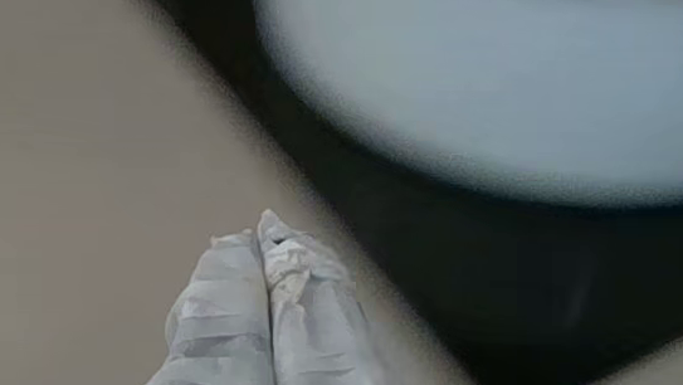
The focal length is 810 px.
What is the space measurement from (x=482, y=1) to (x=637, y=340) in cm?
13.9

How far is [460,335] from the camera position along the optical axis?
1.073ft

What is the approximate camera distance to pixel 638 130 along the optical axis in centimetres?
33.9

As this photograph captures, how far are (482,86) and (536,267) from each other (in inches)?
3.03

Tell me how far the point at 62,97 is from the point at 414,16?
194mm

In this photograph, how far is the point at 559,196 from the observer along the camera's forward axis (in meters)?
0.370

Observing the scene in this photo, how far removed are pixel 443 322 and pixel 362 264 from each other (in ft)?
0.142

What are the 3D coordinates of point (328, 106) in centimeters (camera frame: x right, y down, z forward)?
(-0.8, -4.1, 41.2)

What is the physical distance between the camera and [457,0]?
1.036 feet

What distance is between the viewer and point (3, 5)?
470 mm

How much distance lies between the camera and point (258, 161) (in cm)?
38.9

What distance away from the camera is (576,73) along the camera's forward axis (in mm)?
321

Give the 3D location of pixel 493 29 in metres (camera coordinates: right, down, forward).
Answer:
(0.053, -0.058, 0.318)

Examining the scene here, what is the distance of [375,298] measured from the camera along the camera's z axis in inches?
13.37

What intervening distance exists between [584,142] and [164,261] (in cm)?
17.7

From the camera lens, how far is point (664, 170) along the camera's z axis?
1.165ft

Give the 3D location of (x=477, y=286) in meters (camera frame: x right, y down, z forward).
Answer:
(0.054, 0.039, 0.343)

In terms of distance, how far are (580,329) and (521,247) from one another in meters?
0.044
